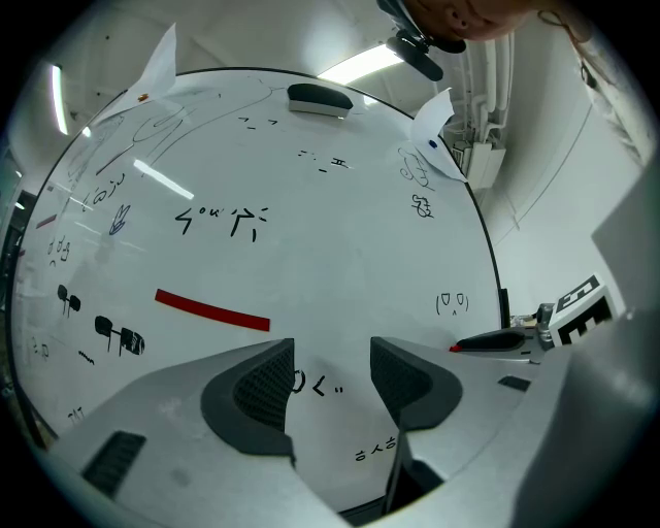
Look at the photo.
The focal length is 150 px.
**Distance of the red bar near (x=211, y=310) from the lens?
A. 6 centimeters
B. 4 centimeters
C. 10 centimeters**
C.

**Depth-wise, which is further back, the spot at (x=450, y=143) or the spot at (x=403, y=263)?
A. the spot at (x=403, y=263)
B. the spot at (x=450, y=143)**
B.

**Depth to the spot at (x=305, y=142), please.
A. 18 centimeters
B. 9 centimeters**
A.

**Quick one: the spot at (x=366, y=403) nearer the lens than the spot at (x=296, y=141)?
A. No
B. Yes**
B.

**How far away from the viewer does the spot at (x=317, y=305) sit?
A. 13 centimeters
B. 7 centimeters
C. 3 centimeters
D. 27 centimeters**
A.

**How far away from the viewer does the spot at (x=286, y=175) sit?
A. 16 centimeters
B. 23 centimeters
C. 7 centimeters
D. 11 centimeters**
A.

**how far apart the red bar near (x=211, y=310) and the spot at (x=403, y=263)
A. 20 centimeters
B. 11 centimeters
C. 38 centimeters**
A.

